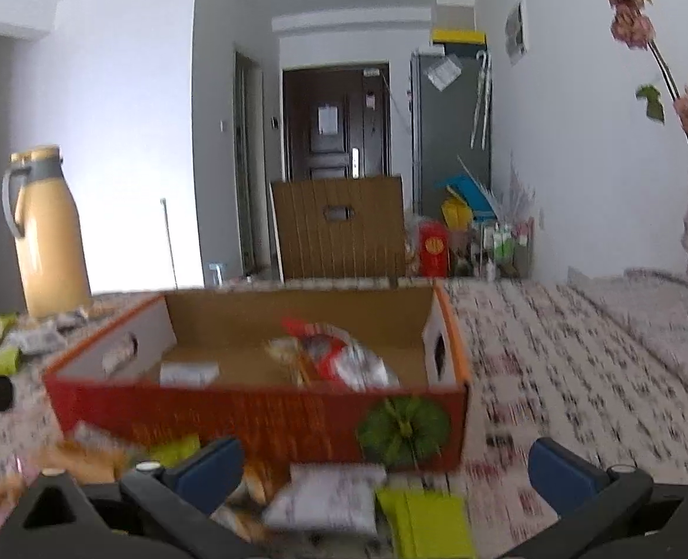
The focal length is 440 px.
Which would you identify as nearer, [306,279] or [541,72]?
[306,279]

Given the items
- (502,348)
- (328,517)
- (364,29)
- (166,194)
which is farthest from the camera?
(364,29)

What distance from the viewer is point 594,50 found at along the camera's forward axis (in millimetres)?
1137

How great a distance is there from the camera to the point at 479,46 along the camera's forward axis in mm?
2794

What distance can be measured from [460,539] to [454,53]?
3279mm

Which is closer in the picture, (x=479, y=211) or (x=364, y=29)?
(x=479, y=211)

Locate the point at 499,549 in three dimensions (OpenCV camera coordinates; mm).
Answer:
(83, 146, 194)

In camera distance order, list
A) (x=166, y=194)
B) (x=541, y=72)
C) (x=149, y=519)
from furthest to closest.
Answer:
(x=166, y=194) → (x=541, y=72) → (x=149, y=519)

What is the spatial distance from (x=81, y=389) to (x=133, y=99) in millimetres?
3007

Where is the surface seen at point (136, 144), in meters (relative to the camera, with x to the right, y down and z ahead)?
(-1.448, -0.970, 2.713)

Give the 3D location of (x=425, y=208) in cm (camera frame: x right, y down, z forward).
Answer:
(57.6, -52.0, 308.6)

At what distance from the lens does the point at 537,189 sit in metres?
1.907

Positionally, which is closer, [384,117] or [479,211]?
[479,211]

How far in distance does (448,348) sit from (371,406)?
10.2 centimetres

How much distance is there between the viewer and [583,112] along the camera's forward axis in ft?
4.236

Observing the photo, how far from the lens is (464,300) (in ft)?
2.057

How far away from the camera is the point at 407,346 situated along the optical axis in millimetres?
471

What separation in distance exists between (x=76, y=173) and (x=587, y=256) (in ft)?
10.774

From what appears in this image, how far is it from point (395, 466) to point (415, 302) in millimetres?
226

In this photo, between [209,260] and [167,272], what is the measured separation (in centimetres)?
31.9

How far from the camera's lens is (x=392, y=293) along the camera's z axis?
0.463m

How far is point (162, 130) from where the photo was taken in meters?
2.681

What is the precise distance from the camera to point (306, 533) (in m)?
0.220
